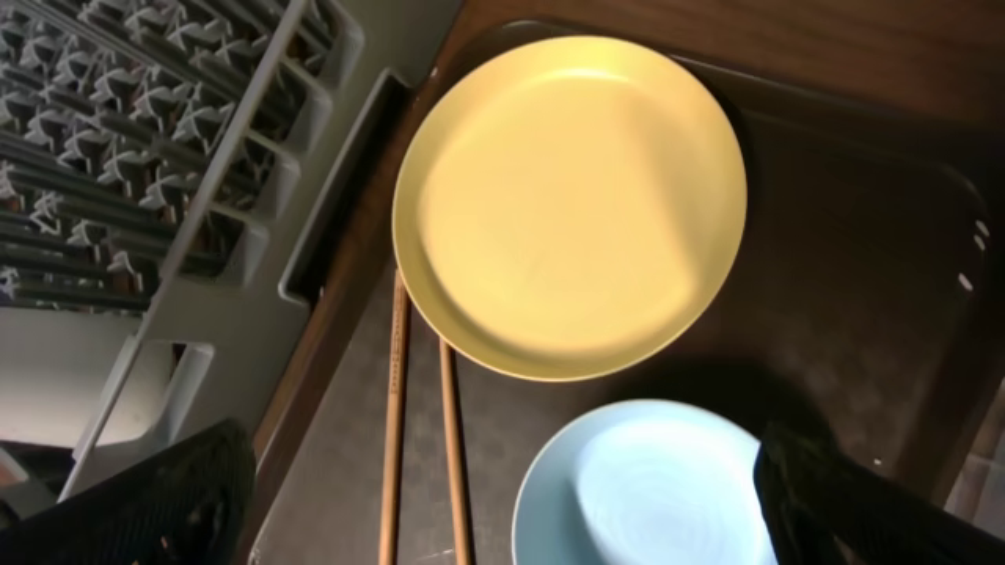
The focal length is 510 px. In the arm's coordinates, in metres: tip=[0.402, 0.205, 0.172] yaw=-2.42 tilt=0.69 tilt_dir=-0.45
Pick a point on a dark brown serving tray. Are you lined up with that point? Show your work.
Dark brown serving tray: at (842, 344)
Going straight down, the gripper lands at: (599, 418)
Gap right in the picture ≈ 0.108 m
Gap up in the picture ≈ 0.034 m
Picture right, in the arm's axes = (cos(yaw), sin(yaw)) = (cos(-2.42), sin(-2.42)) = (-0.751, -0.661)
Picture up, in the arm's axes = (-sin(yaw), cos(yaw)) = (0.661, -0.751)
Move = gap right × picture right + gap up × picture up = 0.108 × (-0.751, -0.661) + 0.034 × (0.661, -0.751) = (-0.059, -0.097) m
New position = tip + move = (0.402, 0.205) + (-0.059, -0.097) = (0.343, 0.108) m
Length of the move = √((-0.059)² + (-0.097)²) = 0.114 m
Lined up (within 0.02 m)? 0.114 ≥ 0.02, so no
